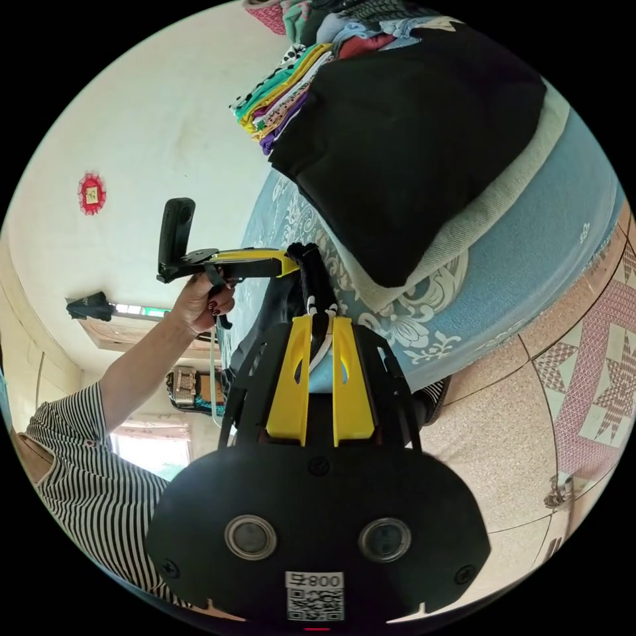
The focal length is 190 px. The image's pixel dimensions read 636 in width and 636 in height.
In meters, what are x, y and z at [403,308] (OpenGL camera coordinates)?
(0.065, 0.012, -0.136)

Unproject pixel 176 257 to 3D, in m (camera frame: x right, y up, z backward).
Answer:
(-0.182, 0.084, -0.186)

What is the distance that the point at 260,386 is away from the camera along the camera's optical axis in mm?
73

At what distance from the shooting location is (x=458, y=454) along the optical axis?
425 millimetres

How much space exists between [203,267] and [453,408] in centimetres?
72.2

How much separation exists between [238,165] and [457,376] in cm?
115.4

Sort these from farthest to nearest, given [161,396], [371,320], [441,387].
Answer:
[161,396] > [441,387] > [371,320]

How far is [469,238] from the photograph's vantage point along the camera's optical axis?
3.24 inches

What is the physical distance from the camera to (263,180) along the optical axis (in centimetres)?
67.0

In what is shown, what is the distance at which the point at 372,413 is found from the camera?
6.5 cm

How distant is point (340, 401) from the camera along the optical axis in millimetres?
70

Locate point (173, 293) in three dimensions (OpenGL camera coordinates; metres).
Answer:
(-1.065, 0.218, -1.098)

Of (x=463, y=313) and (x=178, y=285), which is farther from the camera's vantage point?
(x=178, y=285)

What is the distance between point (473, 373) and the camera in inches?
17.20

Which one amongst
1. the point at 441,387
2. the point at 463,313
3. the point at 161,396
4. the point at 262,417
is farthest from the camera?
the point at 161,396

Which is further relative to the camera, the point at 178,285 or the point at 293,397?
the point at 178,285

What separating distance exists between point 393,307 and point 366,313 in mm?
26

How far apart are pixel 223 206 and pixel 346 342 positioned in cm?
97.7

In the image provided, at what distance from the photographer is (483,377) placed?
16.11 inches

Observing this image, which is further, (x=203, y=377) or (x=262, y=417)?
(x=203, y=377)

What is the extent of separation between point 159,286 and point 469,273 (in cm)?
154.3

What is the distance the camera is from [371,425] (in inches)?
2.41

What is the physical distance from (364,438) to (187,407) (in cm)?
270.2
